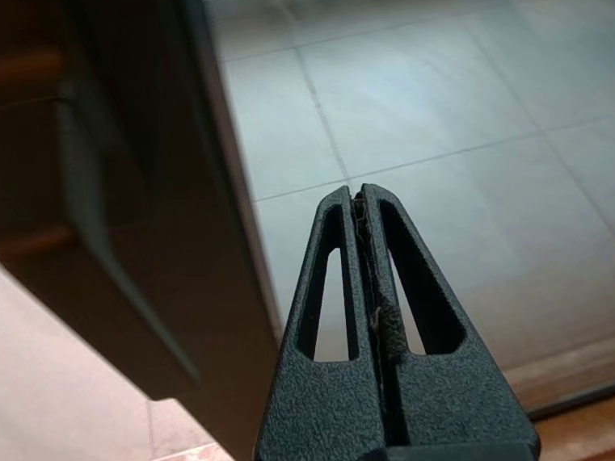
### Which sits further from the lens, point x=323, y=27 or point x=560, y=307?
Point x=323, y=27.

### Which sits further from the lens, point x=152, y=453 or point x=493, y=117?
Point x=493, y=117.

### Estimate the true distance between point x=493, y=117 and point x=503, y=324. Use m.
0.61 meters.

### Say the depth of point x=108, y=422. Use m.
1.16 meters.

